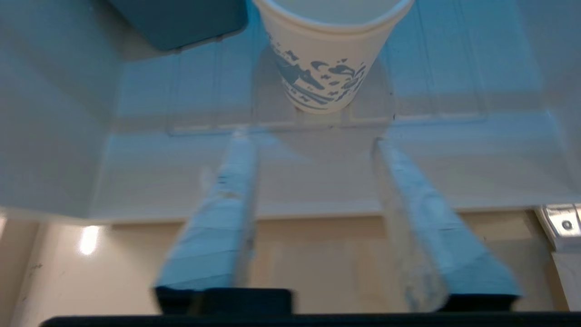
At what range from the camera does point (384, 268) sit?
219 millimetres

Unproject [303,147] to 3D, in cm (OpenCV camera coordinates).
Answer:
(0.7, -1.1, 19.2)

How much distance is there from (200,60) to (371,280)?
209 millimetres

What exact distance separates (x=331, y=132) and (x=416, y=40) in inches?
3.65

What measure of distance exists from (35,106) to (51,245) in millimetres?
140

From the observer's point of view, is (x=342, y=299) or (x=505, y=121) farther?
(x=342, y=299)

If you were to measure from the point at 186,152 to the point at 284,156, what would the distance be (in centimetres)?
6.9

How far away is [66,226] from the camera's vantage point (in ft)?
0.817

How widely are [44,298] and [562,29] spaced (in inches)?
15.98

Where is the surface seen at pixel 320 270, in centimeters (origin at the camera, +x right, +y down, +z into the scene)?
(2.1, 8.1, 22.2)

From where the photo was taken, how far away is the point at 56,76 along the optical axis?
17.9 centimetres

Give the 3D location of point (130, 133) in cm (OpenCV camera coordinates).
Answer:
(-11.6, -2.2, 21.1)

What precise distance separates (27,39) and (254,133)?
0.136 metres

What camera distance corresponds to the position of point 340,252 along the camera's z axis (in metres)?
0.224

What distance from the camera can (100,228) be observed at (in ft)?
0.806

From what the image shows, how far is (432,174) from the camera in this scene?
0.602 feet

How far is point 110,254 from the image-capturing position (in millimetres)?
239

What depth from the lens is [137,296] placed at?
228mm

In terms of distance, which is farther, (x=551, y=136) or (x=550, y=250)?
(x=550, y=250)

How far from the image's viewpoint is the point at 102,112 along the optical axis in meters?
0.209
